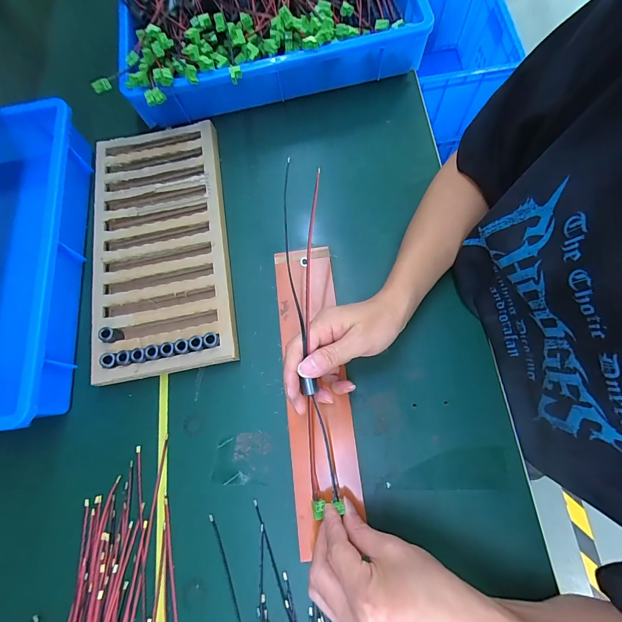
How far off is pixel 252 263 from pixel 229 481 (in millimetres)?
261

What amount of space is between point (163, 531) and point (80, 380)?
0.20 m

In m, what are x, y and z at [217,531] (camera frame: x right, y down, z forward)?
(-0.100, 0.236, 0.361)

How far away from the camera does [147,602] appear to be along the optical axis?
346 millimetres

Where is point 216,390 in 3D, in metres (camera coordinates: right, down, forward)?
(-0.114, 0.095, 0.405)

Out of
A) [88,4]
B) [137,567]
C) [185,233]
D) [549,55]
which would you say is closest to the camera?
[549,55]

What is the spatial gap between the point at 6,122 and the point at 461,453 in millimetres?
712

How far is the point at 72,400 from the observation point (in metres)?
0.41

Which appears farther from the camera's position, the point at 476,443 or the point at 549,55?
the point at 476,443

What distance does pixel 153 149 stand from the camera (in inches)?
18.81

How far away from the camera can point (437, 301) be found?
0.40 meters

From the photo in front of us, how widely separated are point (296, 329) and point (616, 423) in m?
0.29

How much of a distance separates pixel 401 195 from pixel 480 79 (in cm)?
63.0

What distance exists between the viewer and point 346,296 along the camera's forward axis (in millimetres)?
445

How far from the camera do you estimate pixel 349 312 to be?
0.33 metres

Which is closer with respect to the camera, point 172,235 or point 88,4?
point 172,235

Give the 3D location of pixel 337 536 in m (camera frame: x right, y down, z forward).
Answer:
(0.023, 0.191, 0.286)

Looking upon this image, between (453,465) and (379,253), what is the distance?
267mm

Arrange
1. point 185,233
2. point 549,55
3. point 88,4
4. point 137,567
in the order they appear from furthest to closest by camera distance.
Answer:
point 88,4 > point 185,233 > point 137,567 > point 549,55

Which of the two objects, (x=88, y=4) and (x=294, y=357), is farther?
(x=88, y=4)

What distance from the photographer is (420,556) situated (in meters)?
0.27

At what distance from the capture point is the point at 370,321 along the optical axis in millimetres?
329

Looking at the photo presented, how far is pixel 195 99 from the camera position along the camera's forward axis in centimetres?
45.6
